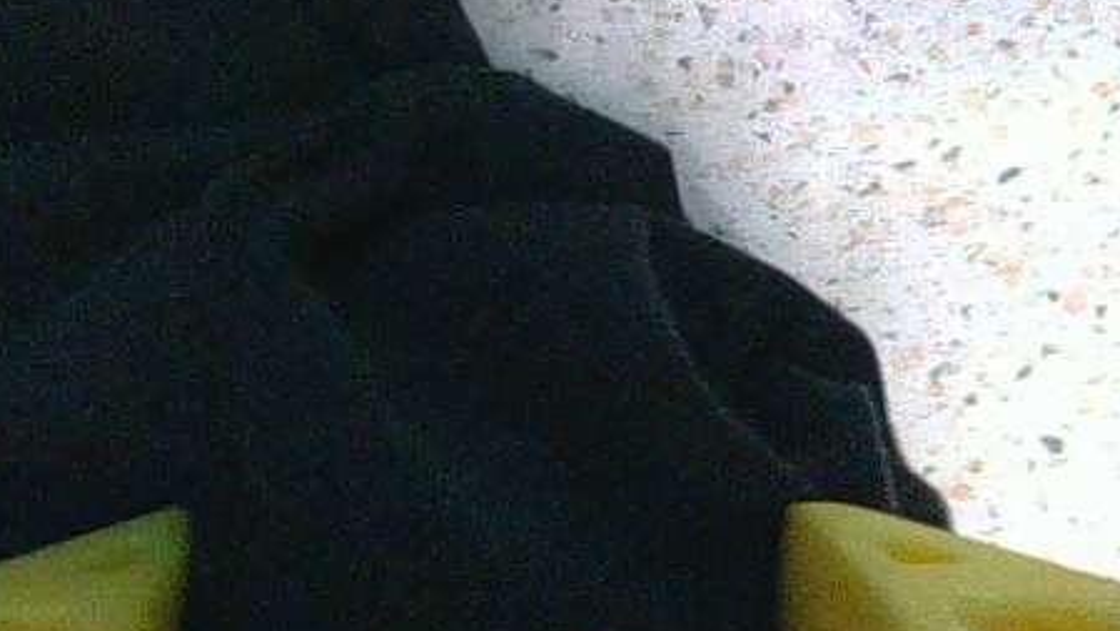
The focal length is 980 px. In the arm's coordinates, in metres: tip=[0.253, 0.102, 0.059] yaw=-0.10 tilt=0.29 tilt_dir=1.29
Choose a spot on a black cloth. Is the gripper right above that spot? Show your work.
Black cloth: at (125, 188)
Where the gripper would land: (507, 554)
Gap right in the picture ≈ -0.044 m
Gap up in the picture ≈ 0.031 m
Picture right, in the arm's axes = (cos(yaw), sin(yaw)) = (cos(-0.10), sin(-0.10)) = (0.995, -0.100)
Picture up, in the arm's axes = (-sin(yaw), cos(yaw)) = (0.100, 0.995)
Move = gap right · picture right + gap up · picture up = -0.044 · (0.995, -0.100) + 0.031 · (0.100, 0.995) = (-0.041, 0.035) m
New position = tip + move = (0.253, 0.102) + (-0.041, 0.035) = (0.212, 0.137) m
Distance to move = √((-0.041)² + 0.035²) = 0.054 m
Lined up (within 0.02 m)? 0.054 ≥ 0.02, so no
